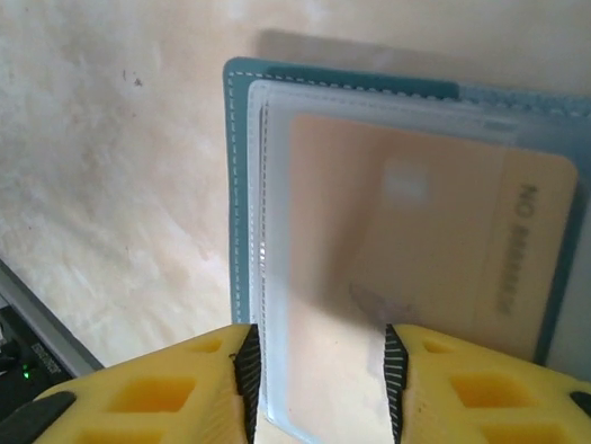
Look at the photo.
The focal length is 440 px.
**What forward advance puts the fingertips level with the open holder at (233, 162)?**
About 36 millimetres, forward only.

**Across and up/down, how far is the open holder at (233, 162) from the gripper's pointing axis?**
Move the gripper 23 millimetres left and 26 millimetres up.

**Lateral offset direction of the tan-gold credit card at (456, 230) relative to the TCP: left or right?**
Going by the photo, right.

